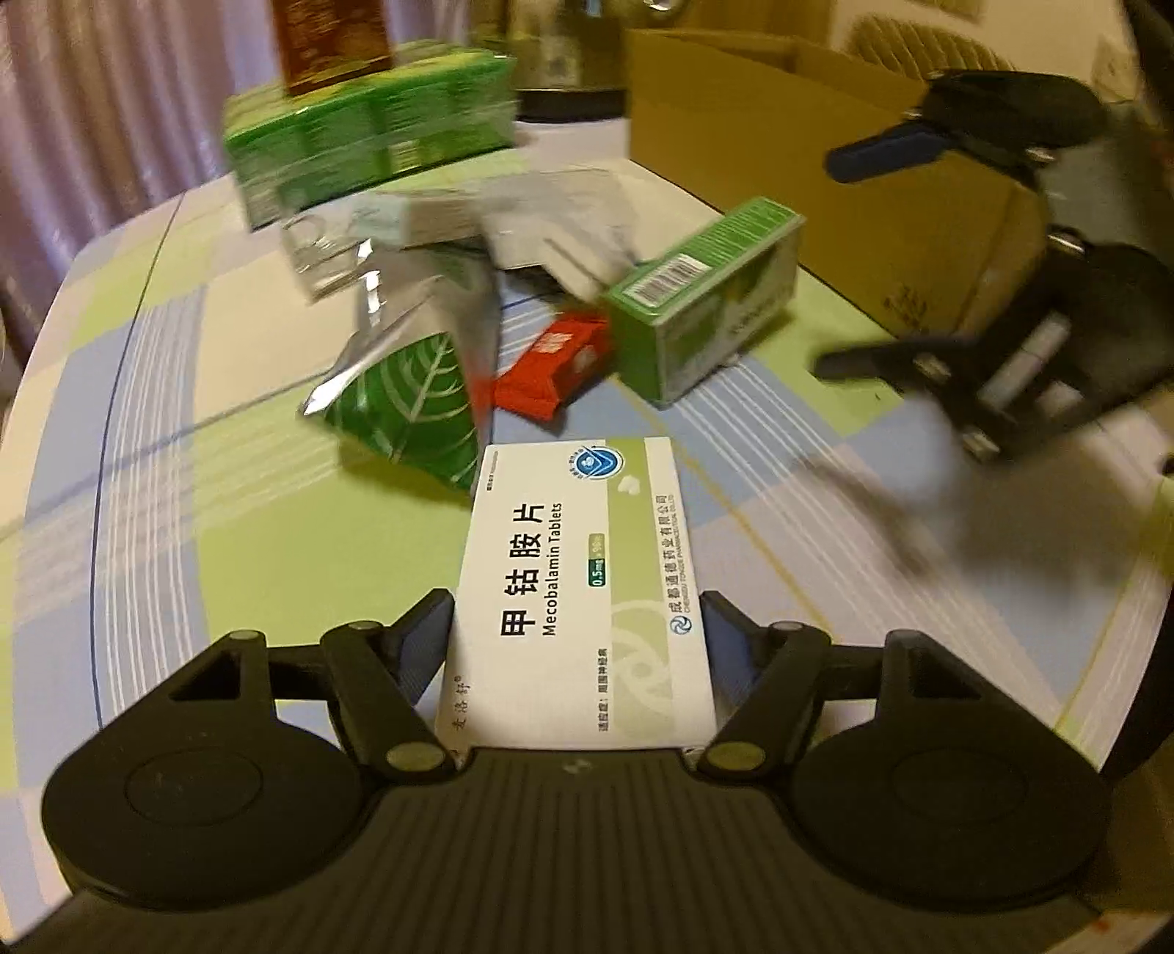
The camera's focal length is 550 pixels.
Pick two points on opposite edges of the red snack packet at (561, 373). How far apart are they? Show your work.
Physical size ≈ 3.2 cm
Edge pixels: (532, 343), (578, 390)
Size in the image = √((578 − 532)² + (390 − 343)²) = 66 px
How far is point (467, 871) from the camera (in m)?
0.042
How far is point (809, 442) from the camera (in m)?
0.239
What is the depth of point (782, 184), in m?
0.310
